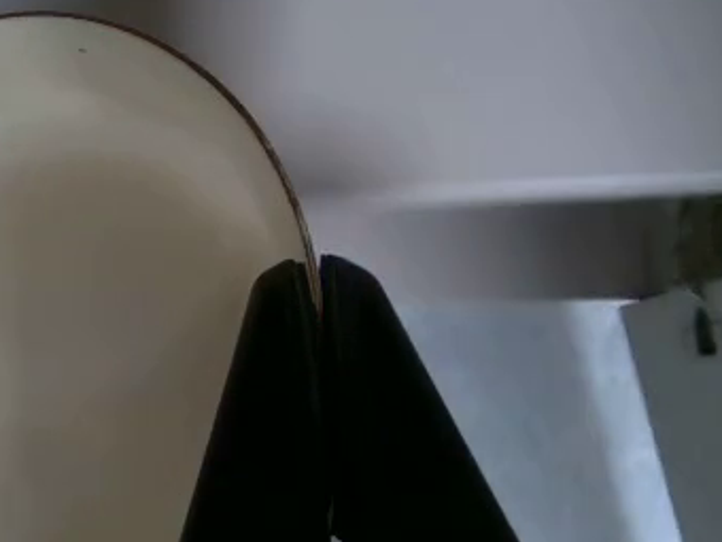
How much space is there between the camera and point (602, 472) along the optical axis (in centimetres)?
58.4

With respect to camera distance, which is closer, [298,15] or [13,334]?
[13,334]

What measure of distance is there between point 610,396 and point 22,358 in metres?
0.523

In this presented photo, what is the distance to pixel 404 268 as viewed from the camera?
0.483 m

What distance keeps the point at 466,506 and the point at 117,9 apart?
203 millimetres

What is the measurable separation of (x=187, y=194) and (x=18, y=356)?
55mm

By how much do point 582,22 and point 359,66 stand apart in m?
0.064

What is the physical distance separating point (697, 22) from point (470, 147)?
7.0 cm

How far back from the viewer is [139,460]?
0.145 metres

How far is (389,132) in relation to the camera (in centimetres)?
21.4

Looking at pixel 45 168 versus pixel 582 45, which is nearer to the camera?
pixel 45 168

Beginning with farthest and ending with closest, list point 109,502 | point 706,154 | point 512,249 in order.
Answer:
point 512,249, point 706,154, point 109,502

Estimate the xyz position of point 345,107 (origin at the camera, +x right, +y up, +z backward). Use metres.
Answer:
(-0.006, 0.049, -0.215)

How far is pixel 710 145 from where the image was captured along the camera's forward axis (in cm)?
20.7

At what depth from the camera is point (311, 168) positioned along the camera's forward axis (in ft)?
0.704

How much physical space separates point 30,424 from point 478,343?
19.03 inches

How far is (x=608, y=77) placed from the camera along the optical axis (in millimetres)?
212

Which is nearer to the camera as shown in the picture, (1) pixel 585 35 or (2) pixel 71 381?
(2) pixel 71 381

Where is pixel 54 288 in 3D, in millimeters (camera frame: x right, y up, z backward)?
(-70, -4, -151)

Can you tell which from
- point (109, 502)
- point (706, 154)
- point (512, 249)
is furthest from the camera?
point (512, 249)

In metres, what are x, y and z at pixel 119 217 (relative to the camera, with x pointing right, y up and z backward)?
(-0.054, 0.012, -0.150)

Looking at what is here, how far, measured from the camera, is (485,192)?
21.3cm

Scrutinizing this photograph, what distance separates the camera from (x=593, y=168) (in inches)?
8.20
